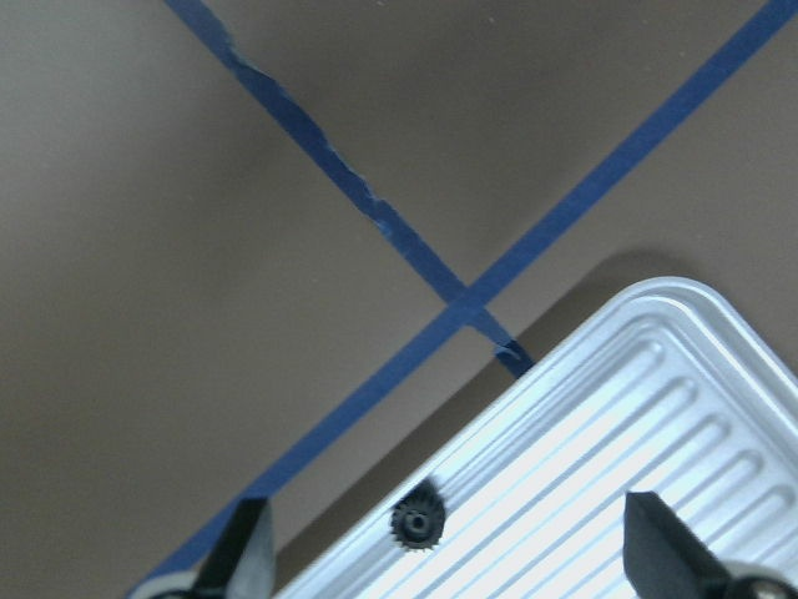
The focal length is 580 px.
Estimate how far the ribbed metal tray at <624, 463> sits to the left or right of the gripper tips.
[A] left 7 cm [B] right 7 cm
B

Measured only along the gripper's pointing direction, how far away from the fingertips is the ribbed metal tray at <624, 463>?
[A] 2 cm [B] 7 cm [C] 3 cm [D] 13 cm
B

